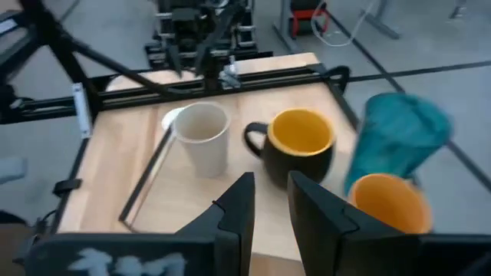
Prompt: Claim one: the dark mug sits left of the orange cup. Claim two: the dark mug sits right of the orange cup. Which claim is false, the first claim or the second claim?
Response: the second claim

Prompt: Which direction, right or left in the image, do you nudge the orange cup to move it nearer the dark mug?
Response: left

